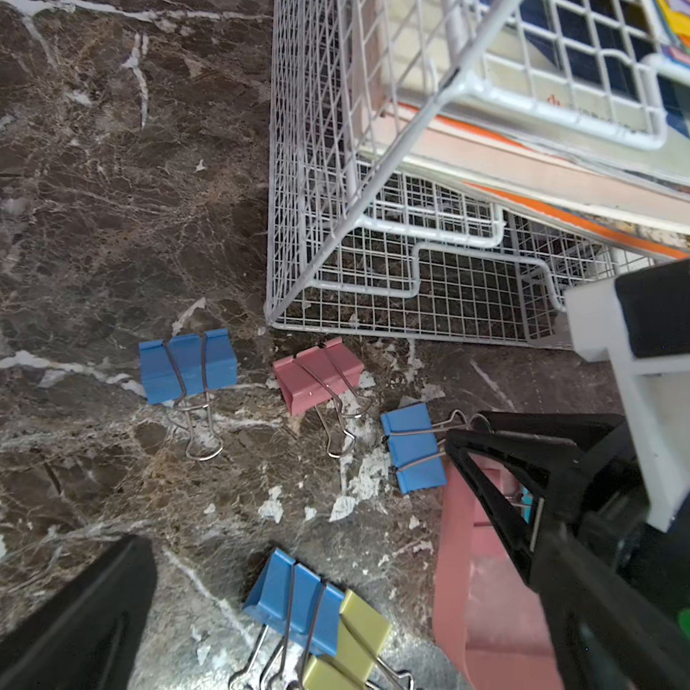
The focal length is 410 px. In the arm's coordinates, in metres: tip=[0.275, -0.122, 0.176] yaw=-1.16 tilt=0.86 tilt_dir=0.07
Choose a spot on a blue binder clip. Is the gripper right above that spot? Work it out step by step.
Blue binder clip: pixel (187, 366)
Spot straight below the gripper: (246, 505)
Gap right in the picture ≈ -0.041 m
Gap up in the picture ≈ 0.069 m
Picture right, in the arm's axes = (cos(yaw), sin(yaw)) = (cos(-1.16), sin(-1.16)) = (0.399, -0.917)
Picture up, in the arm's axes = (-sin(yaw), cos(yaw)) = (0.917, 0.399)
Move = gap right * picture right + gap up * picture up = -0.041 * (0.399, -0.917) + 0.069 * (0.917, 0.399) = (0.047, 0.065) m
Target = tip + move = (0.275, -0.122) + (0.047, 0.065) = (0.322, -0.057) m
Length of the move = sqrt(0.047^2 + 0.065^2) = 0.080 m
Lined up (within 0.02 m)? 0.080 >= 0.02, so no
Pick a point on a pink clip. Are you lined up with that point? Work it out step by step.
Pink clip: pixel (316, 374)
Spot straight below the gripper: (246, 505)
Gap right in the picture ≈ 0.033 m
Gap up in the picture ≈ 0.071 m
Picture right, in the arm's axes = (cos(yaw), sin(yaw)) = (cos(-1.16), sin(-1.16)) = (0.399, -0.917)
Picture up, in the arm's axes = (-sin(yaw), cos(yaw)) = (0.917, 0.399)
Move = gap right * picture right + gap up * picture up = 0.033 * (0.399, -0.917) + 0.071 * (0.917, 0.399) = (0.078, -0.002) m
Target = tip + move = (0.275, -0.122) + (0.078, -0.002) = (0.353, -0.124) m
Length of the move = sqrt(0.078^2 + (-0.002)^2) = 0.078 m
Lined up (within 0.02 m)? 0.078 >= 0.02, so no
